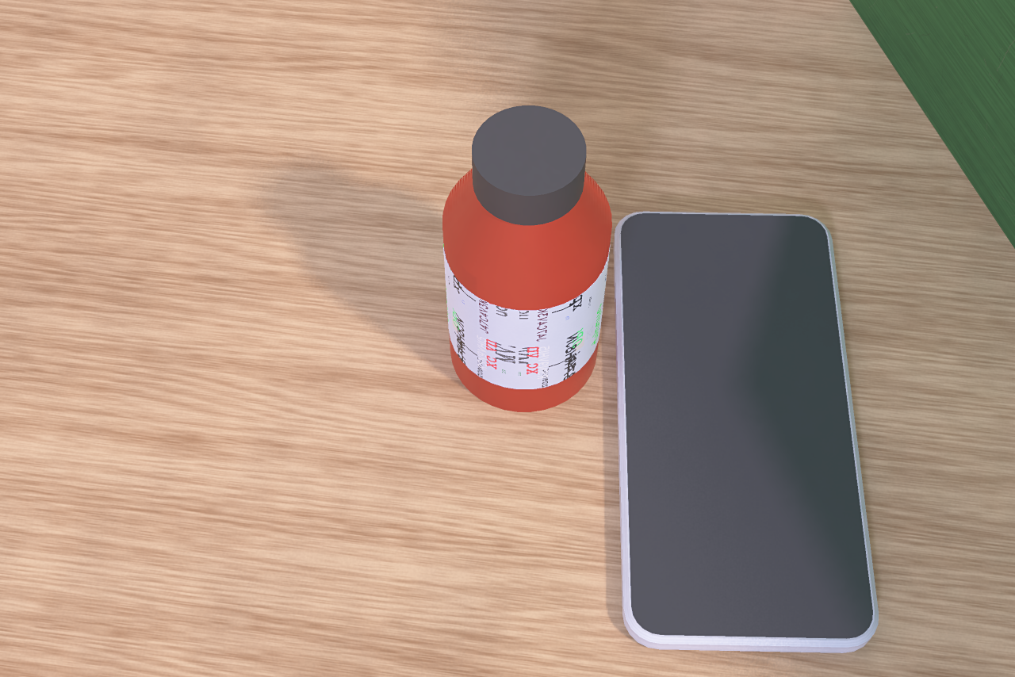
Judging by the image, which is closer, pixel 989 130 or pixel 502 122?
pixel 502 122

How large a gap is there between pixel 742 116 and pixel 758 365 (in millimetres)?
109

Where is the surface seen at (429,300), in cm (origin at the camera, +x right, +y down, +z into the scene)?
(-2.6, -1.3, 45.6)

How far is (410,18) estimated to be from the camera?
521 millimetres

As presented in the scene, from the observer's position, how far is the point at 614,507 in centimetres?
41.8

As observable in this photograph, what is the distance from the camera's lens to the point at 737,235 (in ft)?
1.509

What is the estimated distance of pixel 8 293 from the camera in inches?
17.99

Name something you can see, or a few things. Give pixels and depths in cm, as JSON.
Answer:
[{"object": "phone", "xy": [737, 437], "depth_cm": 42.1}]

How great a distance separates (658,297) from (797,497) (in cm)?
8.0

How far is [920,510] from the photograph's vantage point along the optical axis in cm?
41.8

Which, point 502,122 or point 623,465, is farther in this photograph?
point 623,465

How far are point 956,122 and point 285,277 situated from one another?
0.237 meters

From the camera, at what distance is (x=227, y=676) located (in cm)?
39.1

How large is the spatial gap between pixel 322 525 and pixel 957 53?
262 mm

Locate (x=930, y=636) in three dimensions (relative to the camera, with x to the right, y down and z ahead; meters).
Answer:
(0.122, 0.086, 0.398)

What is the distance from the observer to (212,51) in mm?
512

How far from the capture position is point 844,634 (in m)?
0.389

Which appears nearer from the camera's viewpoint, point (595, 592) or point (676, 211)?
point (595, 592)
